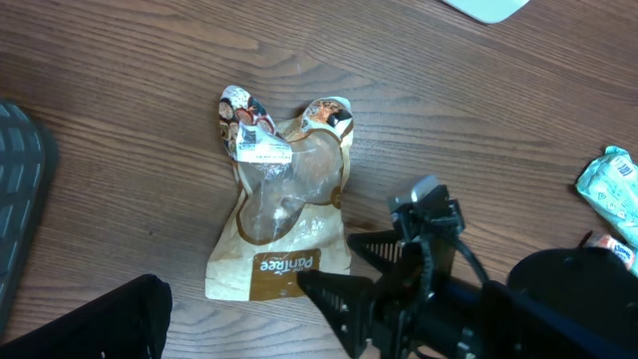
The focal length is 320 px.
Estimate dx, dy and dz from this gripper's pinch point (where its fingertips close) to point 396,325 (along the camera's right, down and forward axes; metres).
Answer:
(0.051, 0.061, 0.116)

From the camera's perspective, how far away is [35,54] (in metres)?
0.299

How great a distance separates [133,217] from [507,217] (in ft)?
1.405

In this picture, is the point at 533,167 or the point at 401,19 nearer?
the point at 401,19

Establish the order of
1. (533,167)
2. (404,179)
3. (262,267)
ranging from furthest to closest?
(533,167), (404,179), (262,267)

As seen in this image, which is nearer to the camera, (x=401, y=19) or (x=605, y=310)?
(x=605, y=310)

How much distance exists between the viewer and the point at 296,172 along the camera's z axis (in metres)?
0.311

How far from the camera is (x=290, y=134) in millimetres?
327

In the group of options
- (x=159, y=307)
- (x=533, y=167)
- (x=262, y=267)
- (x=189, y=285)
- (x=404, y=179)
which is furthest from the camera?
(x=533, y=167)

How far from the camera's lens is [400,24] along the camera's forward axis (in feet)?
1.170

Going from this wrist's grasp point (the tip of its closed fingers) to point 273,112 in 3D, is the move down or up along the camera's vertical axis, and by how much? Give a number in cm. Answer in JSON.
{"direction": "up", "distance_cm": 10.6}

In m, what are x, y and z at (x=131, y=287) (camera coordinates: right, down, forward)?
(-0.048, 0.027, 0.082)

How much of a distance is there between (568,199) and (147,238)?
19.88 inches

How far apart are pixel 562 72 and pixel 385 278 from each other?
36.5 cm

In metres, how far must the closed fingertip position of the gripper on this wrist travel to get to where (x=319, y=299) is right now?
0.181

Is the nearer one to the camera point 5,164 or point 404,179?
point 5,164

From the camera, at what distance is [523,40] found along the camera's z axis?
15.12 inches

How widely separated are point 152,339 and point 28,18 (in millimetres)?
359

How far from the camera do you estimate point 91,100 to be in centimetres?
31.0

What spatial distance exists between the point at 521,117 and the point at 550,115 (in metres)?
0.042

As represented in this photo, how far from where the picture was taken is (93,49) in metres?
0.307

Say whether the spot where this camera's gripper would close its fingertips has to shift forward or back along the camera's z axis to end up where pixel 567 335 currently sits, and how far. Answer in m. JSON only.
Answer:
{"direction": "back", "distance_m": 0.032}

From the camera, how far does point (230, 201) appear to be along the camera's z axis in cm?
34.0

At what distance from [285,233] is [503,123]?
29.2 centimetres

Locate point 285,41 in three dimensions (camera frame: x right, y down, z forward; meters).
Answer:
(-0.036, -0.145, 0.337)

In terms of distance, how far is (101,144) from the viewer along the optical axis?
1.031 ft

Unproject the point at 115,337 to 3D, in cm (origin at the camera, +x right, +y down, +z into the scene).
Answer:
(-4.8, 3.7, 7.5)
